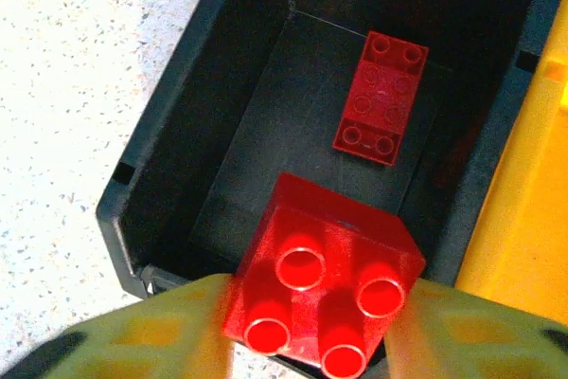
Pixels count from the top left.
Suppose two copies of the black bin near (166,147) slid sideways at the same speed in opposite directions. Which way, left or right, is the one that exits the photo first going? left
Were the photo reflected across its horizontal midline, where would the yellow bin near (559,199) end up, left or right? right
